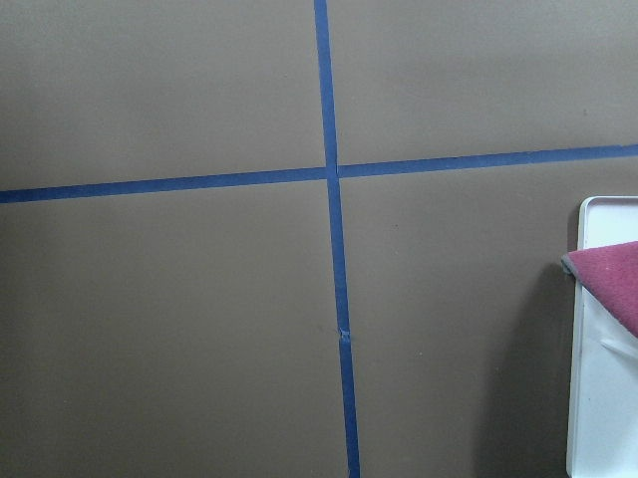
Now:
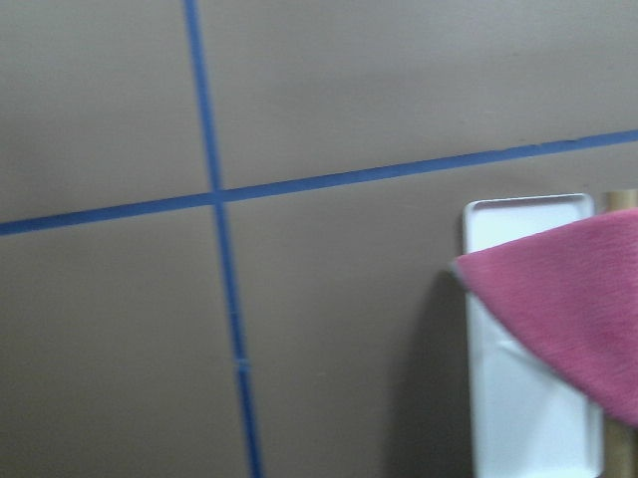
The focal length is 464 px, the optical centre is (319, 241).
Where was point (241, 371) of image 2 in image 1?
[344, 344]
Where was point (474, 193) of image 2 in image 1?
[592, 188]
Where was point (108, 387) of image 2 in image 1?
[215, 348]
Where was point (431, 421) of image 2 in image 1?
[524, 412]
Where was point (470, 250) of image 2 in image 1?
[584, 245]
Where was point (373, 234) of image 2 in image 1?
[484, 221]
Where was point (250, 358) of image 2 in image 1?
[353, 332]
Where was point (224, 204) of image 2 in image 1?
[339, 180]
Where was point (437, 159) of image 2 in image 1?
[556, 150]
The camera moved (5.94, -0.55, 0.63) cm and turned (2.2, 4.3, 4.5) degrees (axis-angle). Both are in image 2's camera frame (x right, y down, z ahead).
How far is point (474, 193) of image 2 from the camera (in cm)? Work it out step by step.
In image 1: (592, 188)
Lens distortion: small
Corrected for the turn = (592, 188) rotated by (-2.2, -4.3, -4.5) degrees = (542, 189)
Shift in x = 542 - 474 = 68 px
Pixels from centre = 542 - 319 = 223 px
Depth = (focal length * move right - pixels from centre * move ahead) / shift = (464 * 5.94 - 223 * 0.63) / 68 = (2756.16 - 140.49) / 68 = 2615.67 / 68 = 38.5 cm
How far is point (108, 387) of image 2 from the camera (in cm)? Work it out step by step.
In image 1: (215, 348)
Lens distortion: small
Corrected for the turn = (215, 348) rotated by (-2.2, -4.3, -4.5) degrees = (186, 379)
Shift in x = 186 - 108 = 78 px
Pixels from centre = 186 - 319 = -133 px
Depth = (focal length * move right - pixels from centre * move ahead) / shift = (464 * 5.94 - (-133) * 0.63) / 78 = (2756.16 - (-83.79)) / 78 = 2839.95 / 78 = 36.4 cm
